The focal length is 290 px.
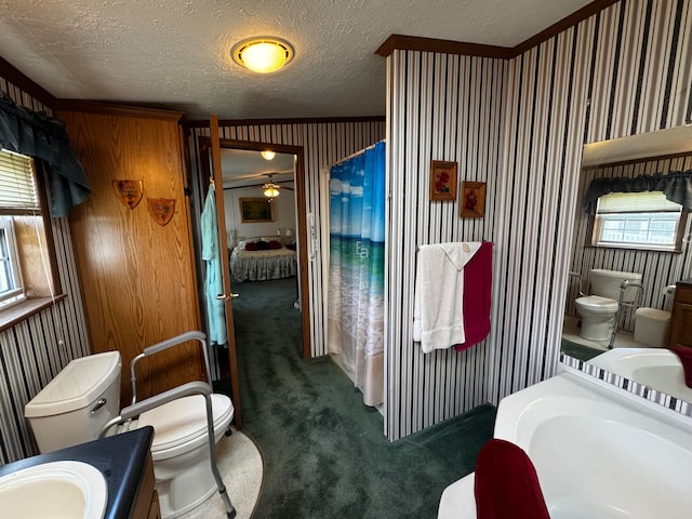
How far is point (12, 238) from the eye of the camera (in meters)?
1.46

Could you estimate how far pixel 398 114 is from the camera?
1489mm

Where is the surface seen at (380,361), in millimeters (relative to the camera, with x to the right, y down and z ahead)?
(247, 740, 2094)

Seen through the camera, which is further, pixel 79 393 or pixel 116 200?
pixel 116 200

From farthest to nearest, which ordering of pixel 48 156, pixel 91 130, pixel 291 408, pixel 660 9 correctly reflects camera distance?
pixel 291 408, pixel 91 130, pixel 48 156, pixel 660 9

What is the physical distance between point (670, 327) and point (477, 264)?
2.66ft

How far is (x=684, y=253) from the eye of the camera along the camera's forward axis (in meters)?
1.13

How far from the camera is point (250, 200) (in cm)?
758

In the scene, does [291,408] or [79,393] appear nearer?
[79,393]

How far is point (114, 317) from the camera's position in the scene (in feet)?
5.97

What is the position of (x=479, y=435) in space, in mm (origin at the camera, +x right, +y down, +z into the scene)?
(850, 1118, 1841)

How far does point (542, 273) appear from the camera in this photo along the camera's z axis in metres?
1.62

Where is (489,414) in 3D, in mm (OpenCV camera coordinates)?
(993, 1075, 2004)

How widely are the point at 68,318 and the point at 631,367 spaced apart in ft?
9.42

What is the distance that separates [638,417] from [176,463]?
2024 mm

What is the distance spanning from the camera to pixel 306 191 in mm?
2680

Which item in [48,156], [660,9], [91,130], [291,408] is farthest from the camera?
[291,408]

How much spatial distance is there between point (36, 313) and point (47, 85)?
3.90 ft

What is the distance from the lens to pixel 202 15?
114cm

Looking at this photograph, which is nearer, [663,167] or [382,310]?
[663,167]

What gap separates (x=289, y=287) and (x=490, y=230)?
4411 millimetres

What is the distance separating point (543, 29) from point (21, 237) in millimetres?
2845

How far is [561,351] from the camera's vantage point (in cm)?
154
